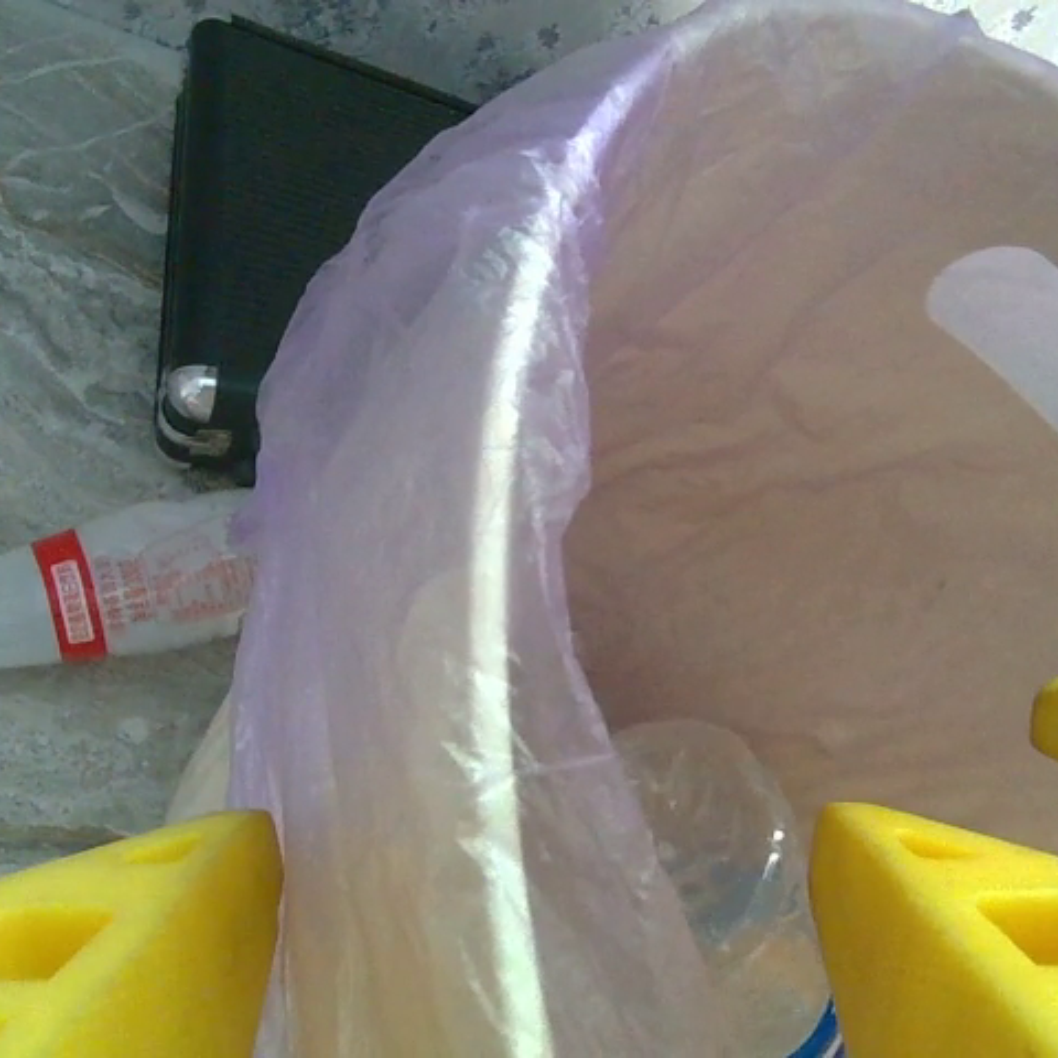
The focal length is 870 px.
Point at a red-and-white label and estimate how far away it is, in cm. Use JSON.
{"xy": [60, 556], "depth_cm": 28.6}
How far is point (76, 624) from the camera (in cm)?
28.8
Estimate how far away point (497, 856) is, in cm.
6.4
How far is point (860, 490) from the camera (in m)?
0.271
